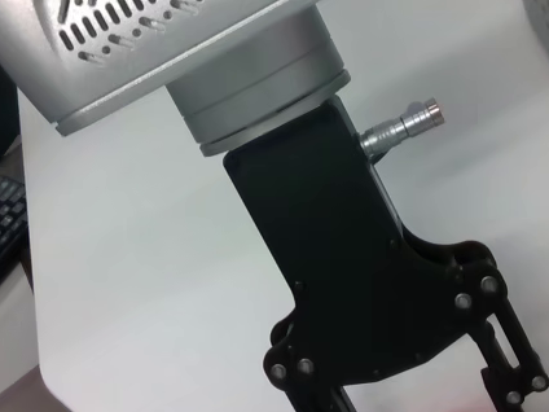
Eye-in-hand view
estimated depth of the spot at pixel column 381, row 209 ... 8.8 inches
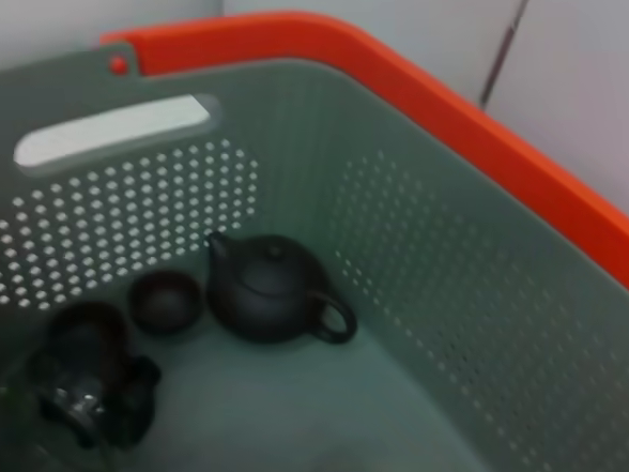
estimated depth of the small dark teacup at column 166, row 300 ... 16.4 inches
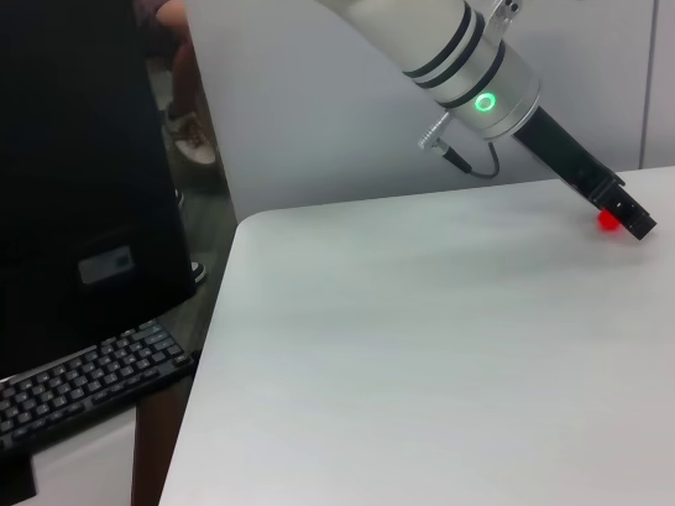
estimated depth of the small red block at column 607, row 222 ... 23.7 inches
